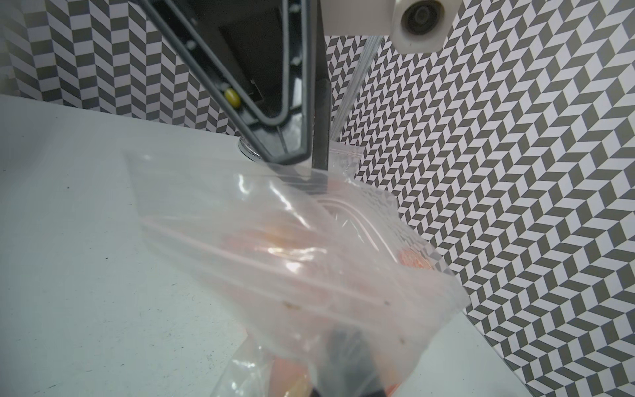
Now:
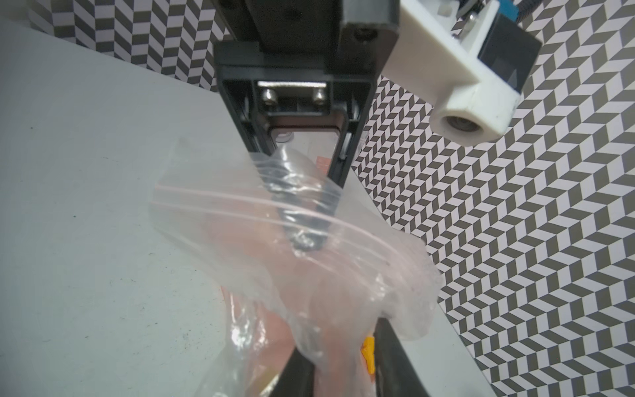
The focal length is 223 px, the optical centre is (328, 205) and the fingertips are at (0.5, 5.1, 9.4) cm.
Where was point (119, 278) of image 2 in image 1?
[146, 309]
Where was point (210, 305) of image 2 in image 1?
[230, 326]
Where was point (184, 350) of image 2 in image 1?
[209, 370]
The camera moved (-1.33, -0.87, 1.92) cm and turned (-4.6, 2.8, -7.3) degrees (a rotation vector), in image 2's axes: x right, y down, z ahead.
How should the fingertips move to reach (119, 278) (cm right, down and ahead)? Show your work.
In image 1: (146, 309)
Lens distortion: small, but non-square pixels can throw off triangulation
Depth by eye ≈ 22.9 cm
Right of the camera ≈ -21.7 cm
Down from the camera ≈ 7.0 cm
Offset = (right, down, depth) − fingertips = (-21.7, 7.0, 22.9) − (0.5, 5.1, 9.4) = (-22.2, 1.9, 13.5) cm
Is that point where the fingertips would close? no
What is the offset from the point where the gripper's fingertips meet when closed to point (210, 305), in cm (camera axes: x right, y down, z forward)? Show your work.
In image 1: (230, 326)
Lens distortion: small, but non-square pixels can throw off triangulation
Depth by eye ≈ 26.1 cm
Right of the camera ≈ -14.0 cm
Down from the camera ≈ 11.0 cm
Offset = (right, down, depth) − fingertips = (-14.0, 11.0, 26.1) − (0.5, 5.1, 9.4) = (-14.5, 5.9, 16.7) cm
Is that point where the fingertips would close? no
